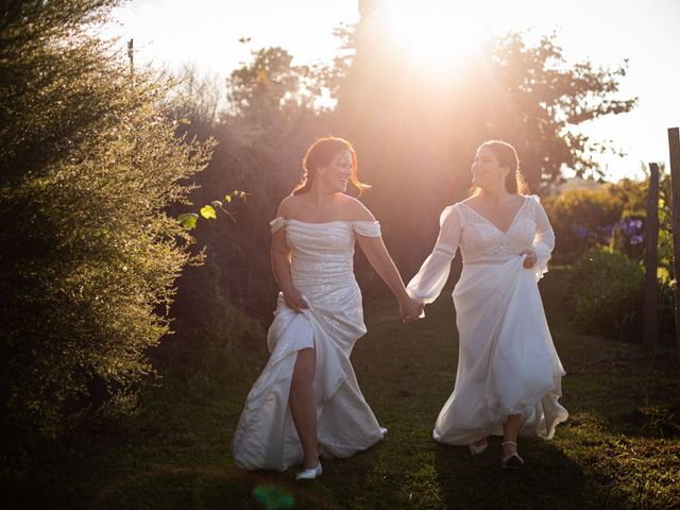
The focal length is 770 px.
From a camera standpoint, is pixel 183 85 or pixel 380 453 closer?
pixel 380 453

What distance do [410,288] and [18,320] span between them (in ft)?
9.09

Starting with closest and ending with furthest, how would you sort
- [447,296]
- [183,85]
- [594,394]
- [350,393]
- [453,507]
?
[453,507]
[350,393]
[594,394]
[183,85]
[447,296]

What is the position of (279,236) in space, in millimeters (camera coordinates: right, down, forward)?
(-435, -135, 5543)

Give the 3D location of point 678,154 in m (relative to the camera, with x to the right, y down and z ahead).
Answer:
(3.24, -0.96, 7.34)

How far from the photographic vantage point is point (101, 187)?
15.8 ft

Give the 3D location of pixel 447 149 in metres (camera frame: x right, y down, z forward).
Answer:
(2.23, -2.18, 15.80)

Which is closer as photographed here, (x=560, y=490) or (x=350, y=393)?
(x=560, y=490)

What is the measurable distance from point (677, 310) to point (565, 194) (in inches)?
765

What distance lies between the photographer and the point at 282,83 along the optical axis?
663 inches

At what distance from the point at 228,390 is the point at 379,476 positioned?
3.35 m

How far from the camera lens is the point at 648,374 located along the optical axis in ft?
28.4

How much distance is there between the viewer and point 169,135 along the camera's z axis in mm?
5816

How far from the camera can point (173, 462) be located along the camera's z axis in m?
5.70

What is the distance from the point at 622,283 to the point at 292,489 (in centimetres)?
838

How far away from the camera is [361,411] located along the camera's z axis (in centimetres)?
584

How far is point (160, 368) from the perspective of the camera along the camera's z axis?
830 centimetres

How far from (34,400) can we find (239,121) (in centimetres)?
825

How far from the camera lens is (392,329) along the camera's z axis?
1166cm

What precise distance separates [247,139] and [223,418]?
198 inches

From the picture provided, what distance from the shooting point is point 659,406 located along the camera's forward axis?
6906mm

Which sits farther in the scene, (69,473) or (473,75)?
(473,75)

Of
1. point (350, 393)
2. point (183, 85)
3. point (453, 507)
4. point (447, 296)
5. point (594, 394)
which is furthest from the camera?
point (447, 296)
